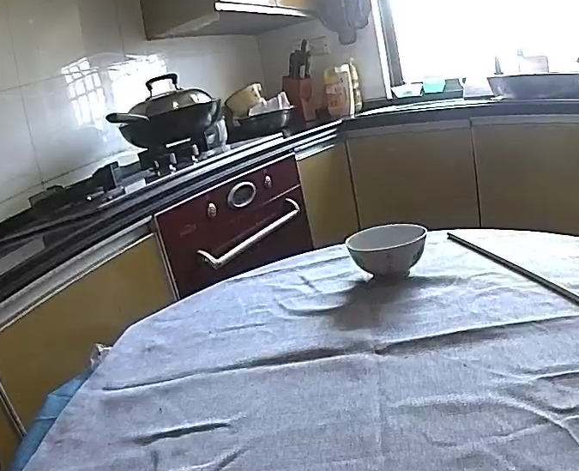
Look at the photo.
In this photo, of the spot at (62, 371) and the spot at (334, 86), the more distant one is the spot at (334, 86).
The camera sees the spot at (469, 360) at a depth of 0.5 m.
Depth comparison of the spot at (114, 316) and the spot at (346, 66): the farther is the spot at (346, 66).
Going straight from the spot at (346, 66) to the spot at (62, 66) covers 1.1 m.
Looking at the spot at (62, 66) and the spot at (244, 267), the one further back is the spot at (62, 66).
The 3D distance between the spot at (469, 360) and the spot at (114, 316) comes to 0.6 m.
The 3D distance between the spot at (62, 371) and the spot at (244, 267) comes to 0.5 m.
